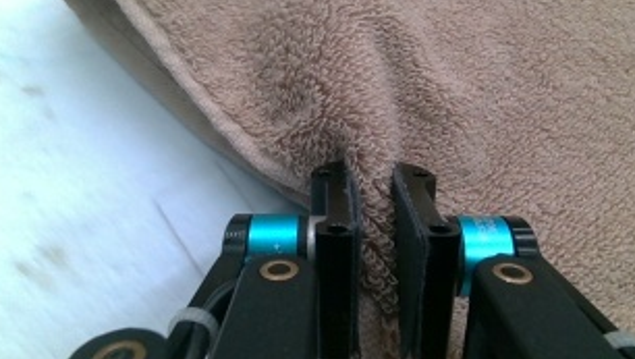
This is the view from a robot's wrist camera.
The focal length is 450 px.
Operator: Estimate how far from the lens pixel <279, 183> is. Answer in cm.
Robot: It's roughly 10.3 cm from the lens.
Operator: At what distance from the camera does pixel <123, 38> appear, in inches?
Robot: 4.9 in.
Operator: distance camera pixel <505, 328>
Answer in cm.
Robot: About 6.0 cm.
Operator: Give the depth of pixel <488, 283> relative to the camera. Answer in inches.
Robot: 2.7 in.
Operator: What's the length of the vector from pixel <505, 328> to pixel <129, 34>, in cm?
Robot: roughly 11.5 cm
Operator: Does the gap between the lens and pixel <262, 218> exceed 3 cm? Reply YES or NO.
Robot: YES
